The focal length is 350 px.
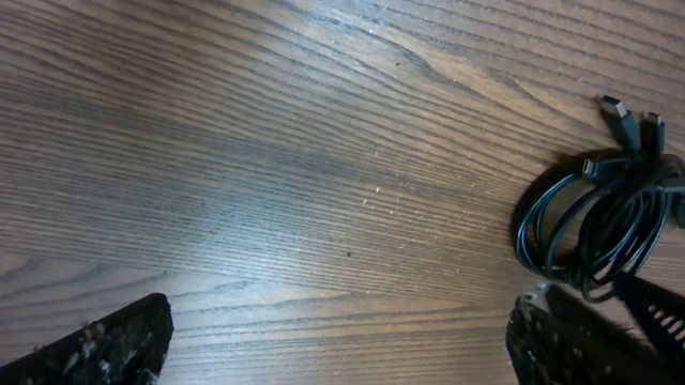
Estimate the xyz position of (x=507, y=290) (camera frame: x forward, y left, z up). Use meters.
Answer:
(0.278, -0.132, -0.078)

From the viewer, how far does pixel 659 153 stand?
235 mm

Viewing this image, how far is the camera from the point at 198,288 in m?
0.214

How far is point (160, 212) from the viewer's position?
18.7 cm

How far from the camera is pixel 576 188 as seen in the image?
24.5 cm

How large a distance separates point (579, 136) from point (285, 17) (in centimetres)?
19.8

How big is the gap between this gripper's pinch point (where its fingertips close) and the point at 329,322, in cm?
16.7

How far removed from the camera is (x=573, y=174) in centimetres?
23.4

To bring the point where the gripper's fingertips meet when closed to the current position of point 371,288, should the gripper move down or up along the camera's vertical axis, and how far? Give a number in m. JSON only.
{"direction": "down", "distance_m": 0.033}

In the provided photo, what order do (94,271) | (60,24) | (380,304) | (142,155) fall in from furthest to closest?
1. (380,304)
2. (94,271)
3. (142,155)
4. (60,24)

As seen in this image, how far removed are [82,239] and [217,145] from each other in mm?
90

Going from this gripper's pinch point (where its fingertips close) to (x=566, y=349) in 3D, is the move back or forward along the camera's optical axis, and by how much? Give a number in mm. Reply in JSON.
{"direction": "back", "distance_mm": 23}

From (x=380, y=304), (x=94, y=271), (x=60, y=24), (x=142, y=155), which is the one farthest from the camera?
(x=380, y=304)

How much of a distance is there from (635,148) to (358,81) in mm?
200

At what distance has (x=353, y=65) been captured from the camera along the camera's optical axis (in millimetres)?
176

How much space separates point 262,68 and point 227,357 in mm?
198

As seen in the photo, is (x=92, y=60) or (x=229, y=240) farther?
(x=229, y=240)

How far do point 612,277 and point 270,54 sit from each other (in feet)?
0.946

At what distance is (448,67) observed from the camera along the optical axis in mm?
187

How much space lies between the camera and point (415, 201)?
0.724 feet

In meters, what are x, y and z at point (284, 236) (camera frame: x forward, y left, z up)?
(0.211, 0.036, -0.026)

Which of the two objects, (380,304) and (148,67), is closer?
(148,67)

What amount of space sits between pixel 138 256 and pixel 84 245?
0.089ft

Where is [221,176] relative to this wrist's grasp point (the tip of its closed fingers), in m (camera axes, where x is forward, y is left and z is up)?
(0.091, 0.065, 0.042)

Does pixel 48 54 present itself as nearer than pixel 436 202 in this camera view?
Yes

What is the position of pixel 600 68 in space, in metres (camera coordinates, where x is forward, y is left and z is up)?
(0.207, -0.155, 0.075)

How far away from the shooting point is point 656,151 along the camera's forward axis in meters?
0.234
